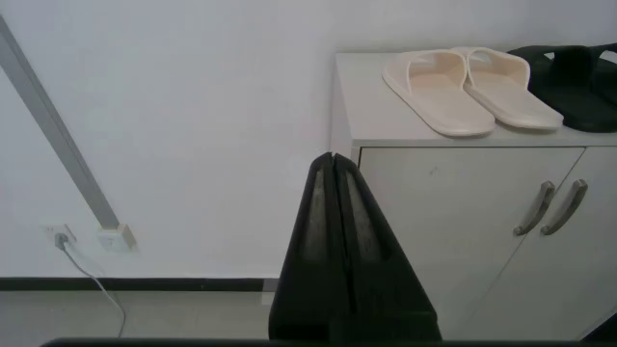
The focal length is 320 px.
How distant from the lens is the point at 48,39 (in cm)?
40.8

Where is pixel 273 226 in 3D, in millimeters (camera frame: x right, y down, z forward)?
(-63, 96, 633)

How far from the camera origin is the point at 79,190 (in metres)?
0.548

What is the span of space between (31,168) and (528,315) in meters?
0.833

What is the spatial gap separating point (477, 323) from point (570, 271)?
150 millimetres

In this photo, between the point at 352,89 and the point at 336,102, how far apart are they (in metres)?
0.053

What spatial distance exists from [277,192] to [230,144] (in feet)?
0.408

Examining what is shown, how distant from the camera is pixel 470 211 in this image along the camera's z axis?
307 mm

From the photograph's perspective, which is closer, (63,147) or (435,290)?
(435,290)

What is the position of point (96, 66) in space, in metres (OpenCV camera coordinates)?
(-0.288, -0.156, 0.431)

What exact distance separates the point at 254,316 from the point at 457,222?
57.0 centimetres

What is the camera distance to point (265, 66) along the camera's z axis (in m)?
0.437

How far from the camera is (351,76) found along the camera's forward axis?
1.166ft

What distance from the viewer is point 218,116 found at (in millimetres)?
481

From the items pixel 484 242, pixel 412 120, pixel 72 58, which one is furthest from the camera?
pixel 72 58

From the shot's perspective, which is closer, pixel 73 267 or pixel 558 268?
pixel 558 268

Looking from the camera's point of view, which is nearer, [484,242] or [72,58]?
[484,242]

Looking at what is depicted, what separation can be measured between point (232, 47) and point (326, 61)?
0.421 feet

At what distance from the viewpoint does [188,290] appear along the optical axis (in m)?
0.764

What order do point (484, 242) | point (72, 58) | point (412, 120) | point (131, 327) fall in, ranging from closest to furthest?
point (412, 120) → point (484, 242) → point (72, 58) → point (131, 327)

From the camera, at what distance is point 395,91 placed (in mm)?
316

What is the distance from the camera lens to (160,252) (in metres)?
0.678

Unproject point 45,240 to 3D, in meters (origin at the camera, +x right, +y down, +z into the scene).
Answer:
(-0.542, 0.131, 0.652)
